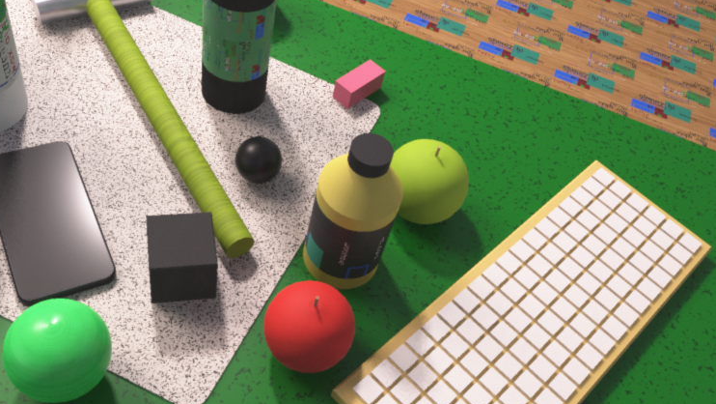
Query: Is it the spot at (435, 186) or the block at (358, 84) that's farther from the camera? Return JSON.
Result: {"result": "block at (358, 84)"}
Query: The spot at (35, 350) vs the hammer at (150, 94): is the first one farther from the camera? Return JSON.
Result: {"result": false}
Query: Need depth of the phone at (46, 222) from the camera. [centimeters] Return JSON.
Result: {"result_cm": 57.0}
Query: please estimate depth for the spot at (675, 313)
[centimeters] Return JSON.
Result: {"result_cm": 63.9}
